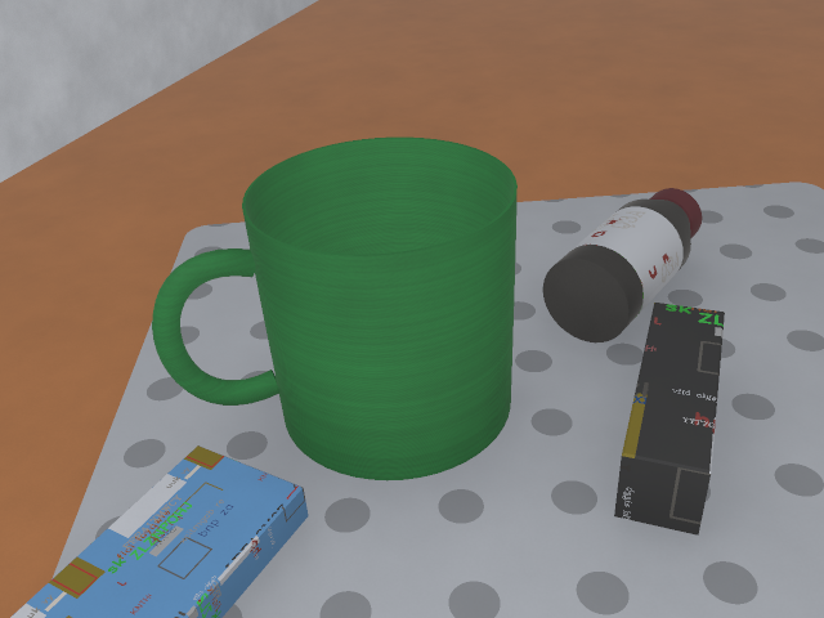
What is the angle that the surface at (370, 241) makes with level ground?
89°

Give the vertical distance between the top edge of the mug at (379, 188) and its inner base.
10 centimeters

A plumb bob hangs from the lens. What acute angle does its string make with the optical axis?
57°

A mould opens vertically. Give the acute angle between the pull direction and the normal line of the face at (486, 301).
89°

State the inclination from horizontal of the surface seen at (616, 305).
90°

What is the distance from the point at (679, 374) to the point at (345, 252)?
15 centimeters

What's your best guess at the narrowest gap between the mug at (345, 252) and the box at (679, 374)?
5 centimeters

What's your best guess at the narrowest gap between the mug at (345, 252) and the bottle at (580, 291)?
4 centimeters

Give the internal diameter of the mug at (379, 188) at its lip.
10 centimeters

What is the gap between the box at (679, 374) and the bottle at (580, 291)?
1 centimeter

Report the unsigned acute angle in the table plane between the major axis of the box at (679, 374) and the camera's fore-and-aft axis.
22°

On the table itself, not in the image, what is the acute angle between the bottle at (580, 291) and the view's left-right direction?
52°

